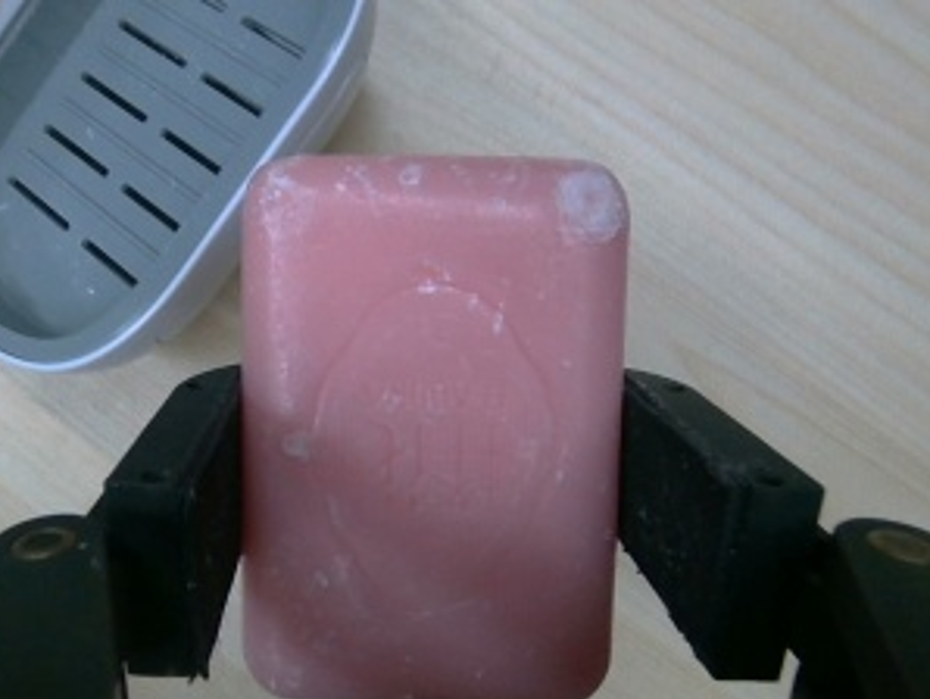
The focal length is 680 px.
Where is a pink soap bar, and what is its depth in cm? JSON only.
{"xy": [435, 266], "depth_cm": 8.3}
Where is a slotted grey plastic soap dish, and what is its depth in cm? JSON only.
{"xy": [57, 129], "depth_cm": 17.6}
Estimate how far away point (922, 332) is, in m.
0.185
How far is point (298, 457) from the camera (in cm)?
8.6
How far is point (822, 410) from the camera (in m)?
0.187
